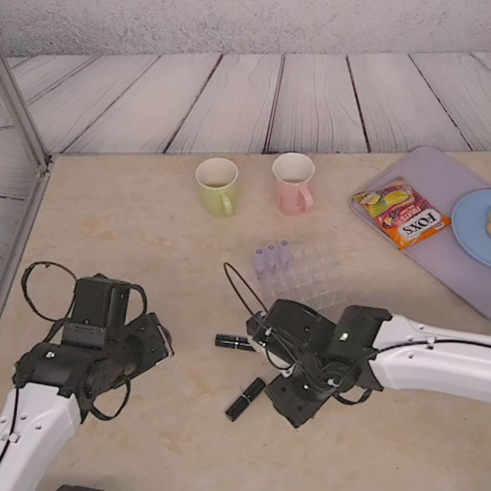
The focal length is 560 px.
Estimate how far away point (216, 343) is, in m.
0.938
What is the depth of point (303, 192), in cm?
104.7
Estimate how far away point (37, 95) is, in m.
1.148
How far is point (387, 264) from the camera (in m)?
1.052
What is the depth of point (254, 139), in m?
1.245
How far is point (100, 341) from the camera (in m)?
0.620
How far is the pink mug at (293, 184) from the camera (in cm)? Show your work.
True span ≈ 12.8 cm
Opposite edges: (293, 151), (293, 216)
Span in the image = 216 − 151 = 65 px
Depth = focal length × true span / span in the image = 560 × 12.8 / 65 = 110.3 cm
